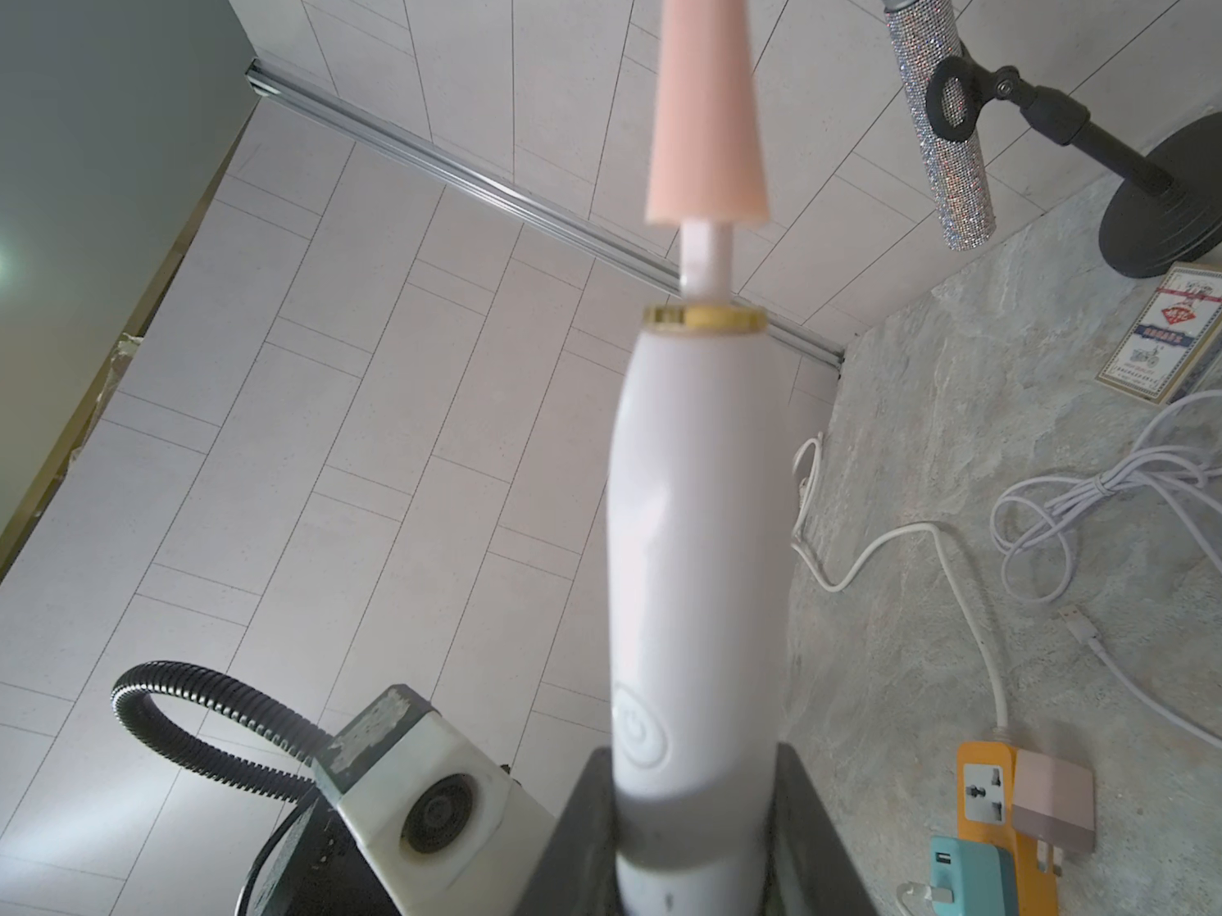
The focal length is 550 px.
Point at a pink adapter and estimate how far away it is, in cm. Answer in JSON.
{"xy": [1050, 800], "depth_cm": 33.8}
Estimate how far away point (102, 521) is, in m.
0.696
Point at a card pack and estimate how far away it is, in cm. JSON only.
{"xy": [1172, 333], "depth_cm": 37.9}
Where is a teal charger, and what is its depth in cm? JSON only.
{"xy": [969, 877], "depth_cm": 33.1}
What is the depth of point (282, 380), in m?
0.762
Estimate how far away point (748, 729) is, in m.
0.070
